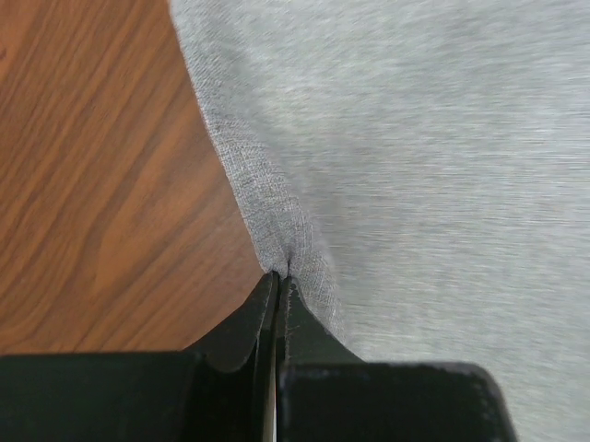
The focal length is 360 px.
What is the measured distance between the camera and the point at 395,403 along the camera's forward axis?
31mm

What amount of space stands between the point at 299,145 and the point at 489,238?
0.094m

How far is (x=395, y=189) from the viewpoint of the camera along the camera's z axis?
15.8cm

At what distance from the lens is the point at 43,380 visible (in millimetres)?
32

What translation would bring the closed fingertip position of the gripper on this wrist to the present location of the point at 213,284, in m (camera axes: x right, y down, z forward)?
(-0.036, 0.007, 0.034)

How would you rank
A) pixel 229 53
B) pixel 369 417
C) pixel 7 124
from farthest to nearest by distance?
pixel 7 124 → pixel 229 53 → pixel 369 417

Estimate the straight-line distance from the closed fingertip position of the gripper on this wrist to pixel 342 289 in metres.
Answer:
0.038

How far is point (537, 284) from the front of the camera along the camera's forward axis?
161mm

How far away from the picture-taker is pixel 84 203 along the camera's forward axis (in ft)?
0.589

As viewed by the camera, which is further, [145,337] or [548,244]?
[145,337]

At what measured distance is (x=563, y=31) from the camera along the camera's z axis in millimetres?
135

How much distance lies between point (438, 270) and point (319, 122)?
86 millimetres

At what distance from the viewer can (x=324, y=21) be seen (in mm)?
145

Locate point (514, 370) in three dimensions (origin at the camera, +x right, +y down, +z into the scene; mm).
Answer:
(104, 71, 173)

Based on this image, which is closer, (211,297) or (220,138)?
(220,138)

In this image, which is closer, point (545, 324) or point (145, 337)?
point (545, 324)

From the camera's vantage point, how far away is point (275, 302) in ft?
0.362

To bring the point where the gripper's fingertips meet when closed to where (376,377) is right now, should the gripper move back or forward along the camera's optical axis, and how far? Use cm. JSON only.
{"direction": "back", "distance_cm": 11.6}

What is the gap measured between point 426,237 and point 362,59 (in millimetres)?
81

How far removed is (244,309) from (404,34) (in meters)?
0.122

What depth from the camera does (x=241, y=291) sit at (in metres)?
0.182

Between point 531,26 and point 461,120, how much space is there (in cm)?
4.1

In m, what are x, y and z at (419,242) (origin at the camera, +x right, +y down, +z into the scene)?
(0.054, 0.008, 0.163)

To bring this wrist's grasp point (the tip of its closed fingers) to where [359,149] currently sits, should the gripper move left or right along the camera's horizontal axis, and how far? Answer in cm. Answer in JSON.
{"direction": "right", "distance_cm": 3.3}

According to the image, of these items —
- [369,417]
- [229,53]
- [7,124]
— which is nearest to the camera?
[369,417]

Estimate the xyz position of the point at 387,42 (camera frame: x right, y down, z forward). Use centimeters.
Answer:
(3.5, -7.3, 14.4)

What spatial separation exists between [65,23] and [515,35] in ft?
0.621
